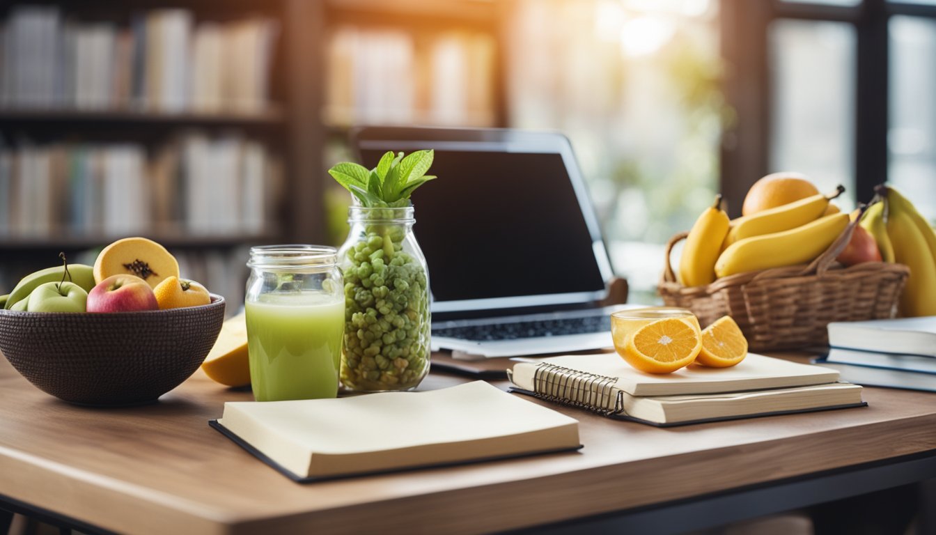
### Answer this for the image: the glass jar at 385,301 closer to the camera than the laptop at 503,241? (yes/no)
Yes.

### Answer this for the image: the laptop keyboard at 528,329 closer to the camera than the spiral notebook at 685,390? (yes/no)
No.

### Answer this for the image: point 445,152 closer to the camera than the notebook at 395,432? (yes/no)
No.

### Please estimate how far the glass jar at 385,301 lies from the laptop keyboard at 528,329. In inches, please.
I'd say 11.2 inches.

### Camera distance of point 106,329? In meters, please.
Roughly 0.879 meters.

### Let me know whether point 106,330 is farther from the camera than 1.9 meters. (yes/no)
No.

